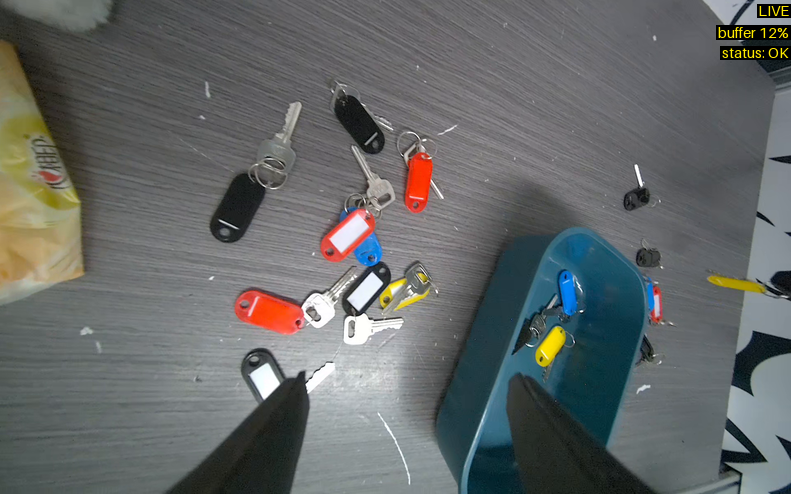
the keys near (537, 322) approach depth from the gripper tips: 17 centimeters
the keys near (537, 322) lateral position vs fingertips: 15 centimeters to the right
